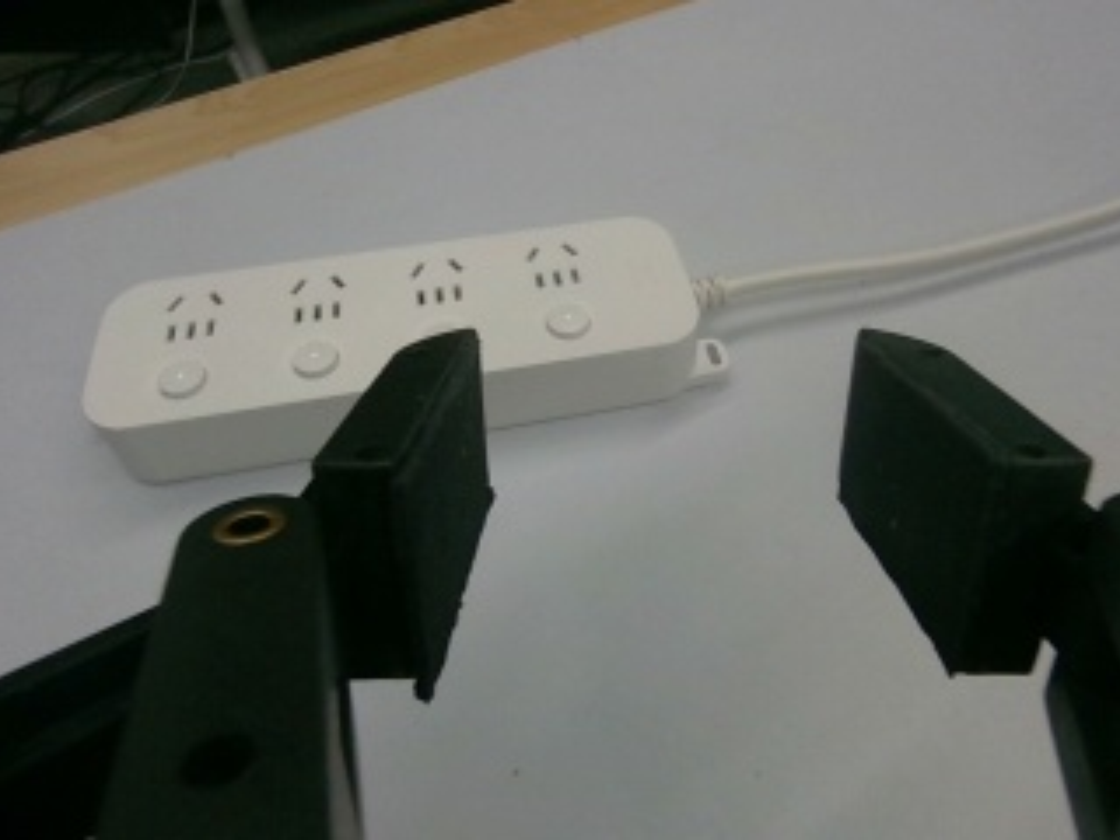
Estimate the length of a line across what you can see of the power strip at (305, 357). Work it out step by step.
Physical span ≈ 20.0 cm
Edges: (86, 393), (690, 295)
Span in pixels = √((690 - 86)² + (393 - 295)²) = 612 px
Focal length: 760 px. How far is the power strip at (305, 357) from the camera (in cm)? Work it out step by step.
Distance from the camera = focal length × physical span / span in pixels = 760 × 20.0 / 612 = 24.8 cm
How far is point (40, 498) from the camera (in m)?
0.253
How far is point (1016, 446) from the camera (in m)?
0.079
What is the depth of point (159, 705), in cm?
5.5
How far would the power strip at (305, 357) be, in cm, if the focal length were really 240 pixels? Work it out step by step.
Distance from the camera = focal length × physical span / span in pixels = 240 × 20.0 / 612 = 7.8 cm
